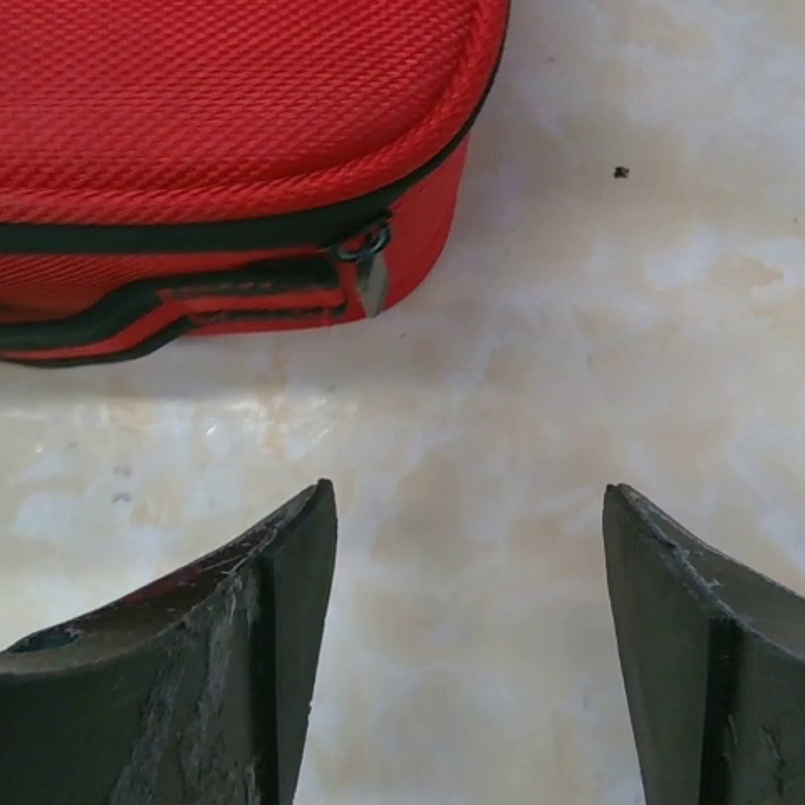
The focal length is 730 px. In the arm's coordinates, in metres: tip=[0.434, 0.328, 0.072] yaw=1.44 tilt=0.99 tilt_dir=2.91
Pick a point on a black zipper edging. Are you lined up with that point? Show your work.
Black zipper edging: pixel (312, 227)
Spot straight below the gripper: (445, 502)
Gap right in the picture ≈ -0.029 m
Gap up in the picture ≈ 0.047 m
Picture right, in the arm's axes = (cos(yaw), sin(yaw)) = (cos(1.44), sin(1.44)) = (0.130, 0.991)
Picture up, in the arm's axes = (-sin(yaw), cos(yaw)) = (-0.991, 0.130)
Move = gap right × picture right + gap up × picture up = -0.029 × (0.130, 0.991) + 0.047 × (-0.991, 0.130) = (-0.050, -0.023) m
Goal = tip + move = (0.434, 0.328) + (-0.050, -0.023) = (0.384, 0.305) m
Distance to move = √((-0.050)² + (-0.023)²) = 0.055 m
Lined up (within 0.02 m)? 0.055 ≥ 0.02, so no
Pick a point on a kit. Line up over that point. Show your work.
Kit: pixel (94, 176)
Spot straight below the gripper: (445, 502)
Gap right in the picture ≈ -0.061 m
Gap up in the picture ≈ 0.049 m
Picture right, in the arm's axes = (cos(yaw), sin(yaw)) = (cos(1.44), sin(1.44)) = (0.130, 0.991)
Picture up, in the arm's axes = (-sin(yaw), cos(yaw)) = (-0.991, 0.130)
Move = gap right × picture right + gap up × picture up = -0.061 × (0.130, 0.991) + 0.049 × (-0.991, 0.130) = (-0.056, -0.054) m
Goal = tip + move = (0.434, 0.328) + (-0.056, -0.054) = (0.378, 0.274) m
Distance to move = √((-0.056)² + (-0.054)²) = 0.078 m
Lined up to begin with (within 0.02 m)? 0.078 ≥ 0.02, so no
